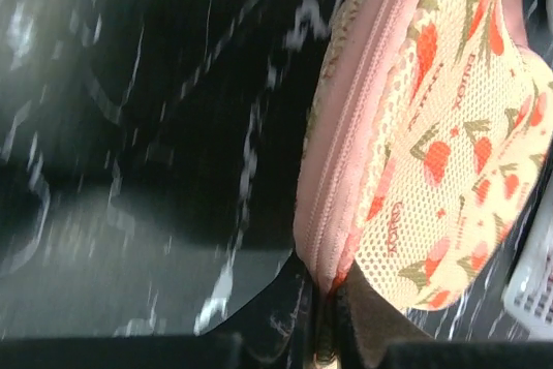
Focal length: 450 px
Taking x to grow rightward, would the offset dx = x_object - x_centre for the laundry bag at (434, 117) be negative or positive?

positive

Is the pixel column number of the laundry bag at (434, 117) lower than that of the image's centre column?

no

